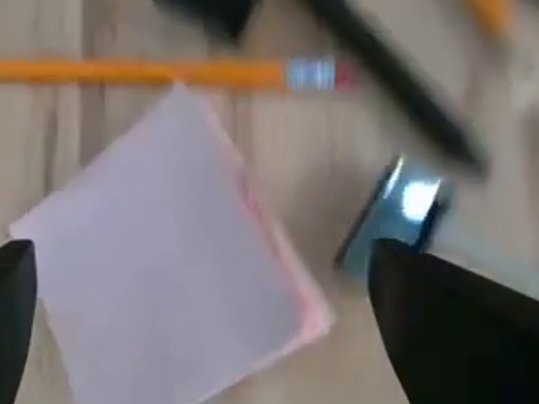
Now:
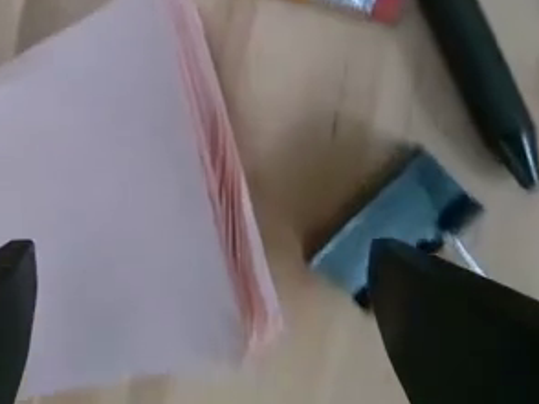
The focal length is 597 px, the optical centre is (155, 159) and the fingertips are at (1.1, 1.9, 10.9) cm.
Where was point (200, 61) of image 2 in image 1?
[225, 140]
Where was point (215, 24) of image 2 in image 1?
[226, 119]
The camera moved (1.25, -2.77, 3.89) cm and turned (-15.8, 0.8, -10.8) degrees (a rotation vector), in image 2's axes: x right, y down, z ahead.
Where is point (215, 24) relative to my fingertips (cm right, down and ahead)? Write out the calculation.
Same point in image 1: (226, 119)
Lens distortion: small
Without the rotation = (226, 119) rotated by (15.8, -0.8, 10.8) degrees = (244, -38)
Disparity in y = -38 - 24 = -62 px
Pixels from centre = -38 - 159 = -197 px
Depth = (focal length * move down - pixels from centre * move ahead) / disparity = (597 * (-2.77) - (-197) * 3.89) / (-62) = (-1653.69 - (-766.33)) / (-62) = -887.36 / (-62) = 14.3 cm
Right of the camera = (x - centre x) * depth / focal length = (215 - 155) * 14.3 / 597 = 1.4 cm
Down from the camera = (y - centre y) * depth / focal length = (24 - 159) * 14.3 / 597 = -3.2 cm
From the fingertips = (right, down, depth) - fingertips = (1.4, -3.2, 14.3) - (1.1, 1.9, 10.9) = (0.3, -5.1, 3.4) cm
Between the fingers? no
